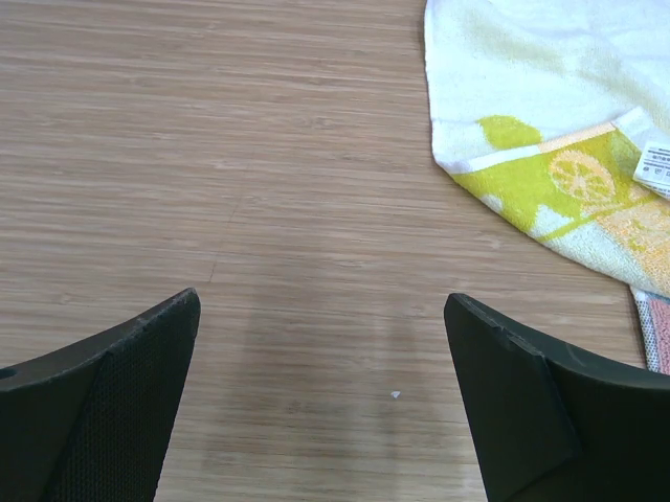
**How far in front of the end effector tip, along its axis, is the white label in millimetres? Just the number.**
90

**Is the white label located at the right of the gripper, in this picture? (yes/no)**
Yes.

